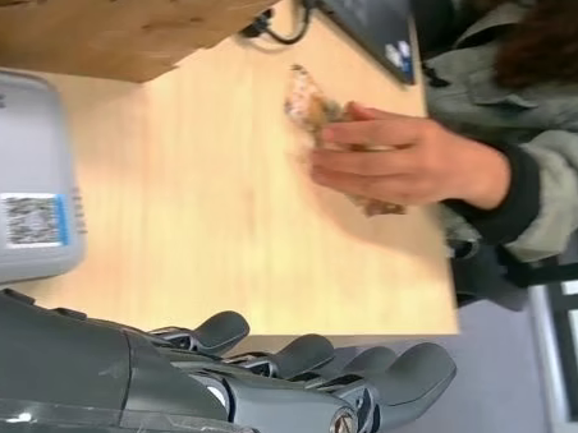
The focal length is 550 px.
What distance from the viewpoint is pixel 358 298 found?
18.60 inches

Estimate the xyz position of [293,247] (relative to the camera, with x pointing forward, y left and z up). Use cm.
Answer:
(41.9, -0.4, -2.4)

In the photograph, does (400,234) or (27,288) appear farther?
(400,234)

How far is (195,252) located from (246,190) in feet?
0.23

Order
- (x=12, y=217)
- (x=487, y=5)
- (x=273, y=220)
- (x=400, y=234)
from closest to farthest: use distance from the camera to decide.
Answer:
(x=12, y=217) < (x=273, y=220) < (x=400, y=234) < (x=487, y=5)

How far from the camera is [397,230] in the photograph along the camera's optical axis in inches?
21.73

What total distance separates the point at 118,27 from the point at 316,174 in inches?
9.17

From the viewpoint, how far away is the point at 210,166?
0.37 metres

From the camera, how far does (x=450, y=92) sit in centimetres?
83.6

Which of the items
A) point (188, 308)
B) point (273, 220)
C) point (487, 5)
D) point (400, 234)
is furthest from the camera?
point (487, 5)

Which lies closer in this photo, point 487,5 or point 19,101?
point 19,101

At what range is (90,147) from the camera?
0.984 feet

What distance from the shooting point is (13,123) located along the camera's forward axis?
241mm

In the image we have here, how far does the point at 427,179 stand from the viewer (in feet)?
1.49

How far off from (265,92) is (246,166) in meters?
0.07

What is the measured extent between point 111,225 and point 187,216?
0.05m

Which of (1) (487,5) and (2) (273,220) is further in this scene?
(1) (487,5)

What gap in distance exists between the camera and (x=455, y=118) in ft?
2.70

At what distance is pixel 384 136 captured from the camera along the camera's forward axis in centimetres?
44.7

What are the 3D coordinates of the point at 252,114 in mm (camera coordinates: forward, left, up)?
(417, 27, 77)

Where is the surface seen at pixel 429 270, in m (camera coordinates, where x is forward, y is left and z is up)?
(0.590, -0.151, -0.058)

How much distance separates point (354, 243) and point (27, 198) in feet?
1.00

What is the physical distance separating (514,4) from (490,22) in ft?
0.14
